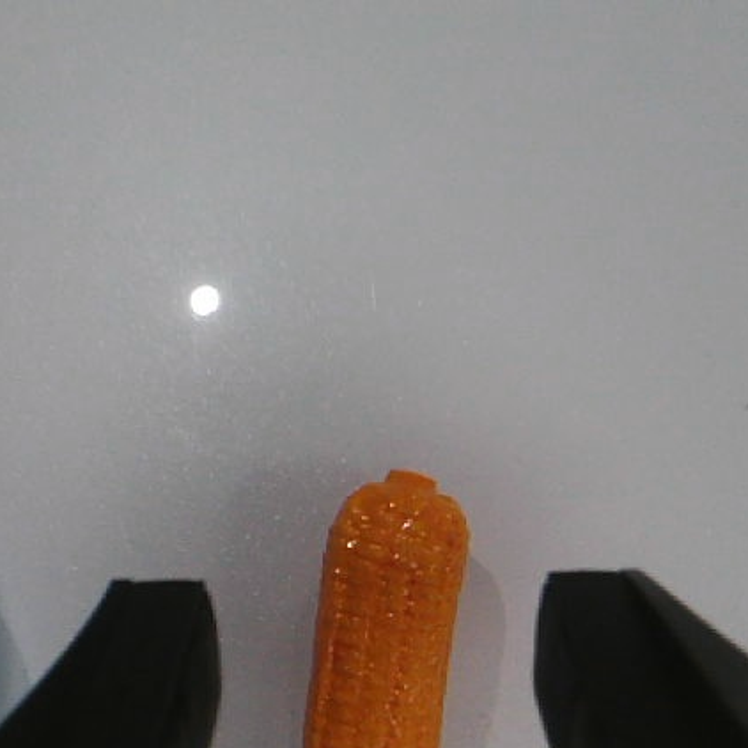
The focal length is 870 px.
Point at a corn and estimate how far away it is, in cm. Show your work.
Location: (394, 559)
Endpoints: (314, 654), (446, 673)
Apparent span = √((446 - 314)² + (673 - 654)²) = 133 px
Real span ≈ 4.1 cm
Depth = focal length × real span / apparent span = 870 × 4.1 / 133 = 26.8 cm
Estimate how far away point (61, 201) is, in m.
0.381
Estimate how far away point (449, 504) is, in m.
0.284
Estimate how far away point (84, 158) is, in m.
0.388
